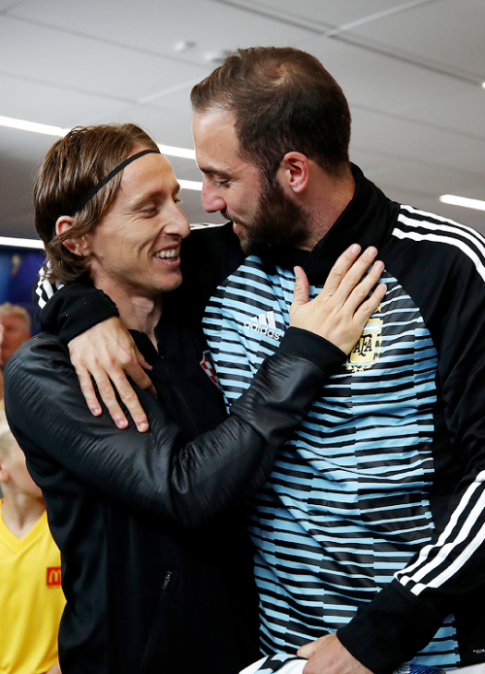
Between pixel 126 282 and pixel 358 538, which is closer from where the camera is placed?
pixel 358 538

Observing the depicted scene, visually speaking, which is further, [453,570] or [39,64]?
[39,64]

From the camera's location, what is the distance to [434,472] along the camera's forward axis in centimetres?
135

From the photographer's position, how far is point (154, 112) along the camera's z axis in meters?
5.07

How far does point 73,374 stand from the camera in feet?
4.69

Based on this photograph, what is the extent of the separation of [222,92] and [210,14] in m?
2.37

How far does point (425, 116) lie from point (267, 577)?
14.4 feet

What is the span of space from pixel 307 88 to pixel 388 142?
4512 millimetres

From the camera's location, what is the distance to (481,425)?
128 centimetres

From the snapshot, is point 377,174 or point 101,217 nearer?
point 101,217

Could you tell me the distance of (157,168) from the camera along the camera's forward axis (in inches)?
63.9

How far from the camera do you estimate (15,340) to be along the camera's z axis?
14.2ft

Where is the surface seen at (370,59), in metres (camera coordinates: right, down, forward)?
(0.72, -1.57, 4.28)

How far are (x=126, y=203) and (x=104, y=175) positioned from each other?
0.25ft

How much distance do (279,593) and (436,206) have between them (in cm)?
702

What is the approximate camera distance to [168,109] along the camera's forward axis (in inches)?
197

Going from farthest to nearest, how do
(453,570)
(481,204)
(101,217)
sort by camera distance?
(481,204) → (101,217) → (453,570)

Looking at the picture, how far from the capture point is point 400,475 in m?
1.35

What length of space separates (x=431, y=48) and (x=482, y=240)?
10.3 ft

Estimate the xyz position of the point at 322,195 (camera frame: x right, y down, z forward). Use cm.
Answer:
(16, -28, 152)

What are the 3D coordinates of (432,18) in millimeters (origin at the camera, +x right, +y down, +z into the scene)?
(948, -1588, 3785)

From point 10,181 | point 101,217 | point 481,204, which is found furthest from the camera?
point 481,204

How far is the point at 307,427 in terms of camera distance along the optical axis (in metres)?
1.43
